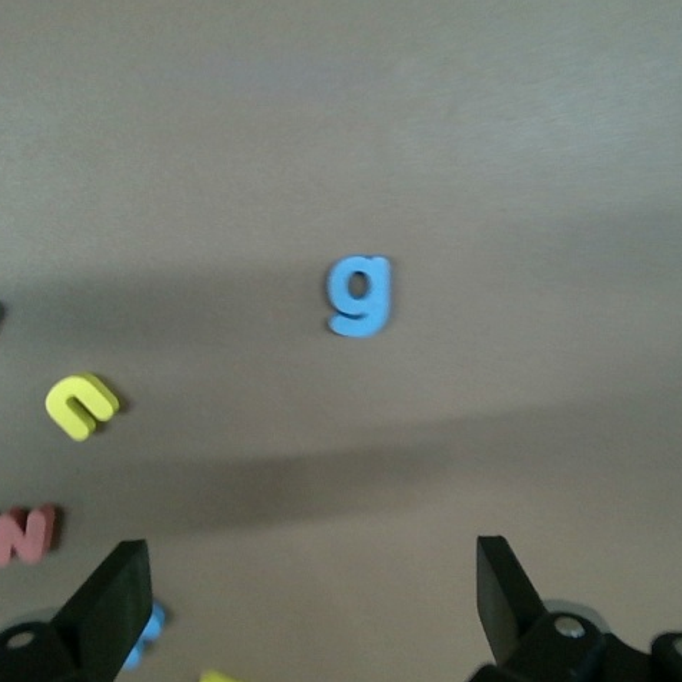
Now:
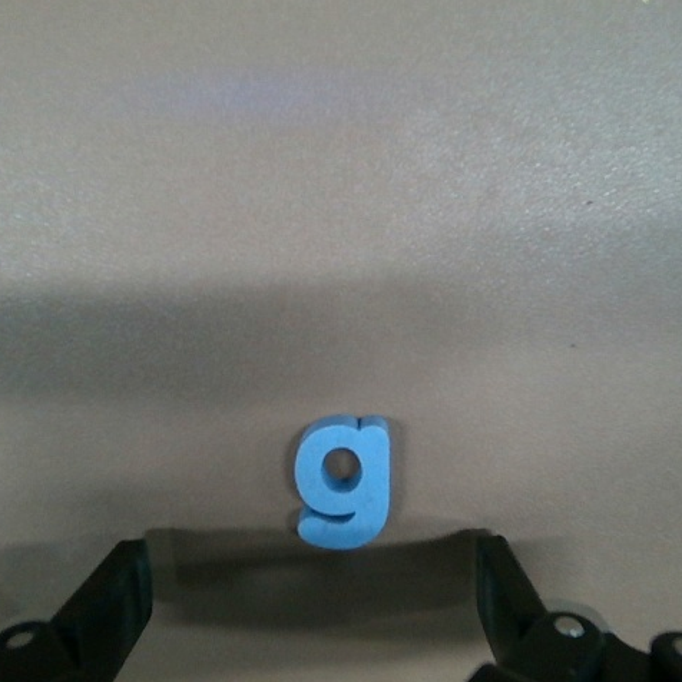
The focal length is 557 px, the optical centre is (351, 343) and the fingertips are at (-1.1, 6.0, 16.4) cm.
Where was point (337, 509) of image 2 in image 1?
[356, 311]
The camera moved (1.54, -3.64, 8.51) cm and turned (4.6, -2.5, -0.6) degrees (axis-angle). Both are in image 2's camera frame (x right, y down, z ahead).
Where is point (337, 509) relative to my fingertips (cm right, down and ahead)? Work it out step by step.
Match in image 1: (356, 311)
Lens distortion: small
Corrected for the turn = (356, 311) rotated by (-4.6, 2.5, 0.6) degrees = (380, 356)
Parallax in y = 356 - 509 = -153 px
Pixels from centre = 356 - 343 = 13 px
Depth = (focal length × move down - pixels from centre × move ahead) / parallax = (557 × (-3.64) - 13 × 8.51) / (-153) = (-2027.48 - 110.63) / (-153) = -2138.11 / (-153) = 14.0 cm
Right of the camera = (x - centre x) × depth / focal length = (337 - 351) × 14.0 / 557 = -0.4 cm
Down from the camera = (y - centre y) × depth / focal length = (509 - 343) × 14.0 / 557 = 4.2 cm
Offset = (right, down, depth) - fingertips = (-0.4, 4.2, 14.0) - (-1.1, 6.0, 16.4) = (0.7, -1.8, -2.4) cm
If I closed now, would that point be between the fingertips? no
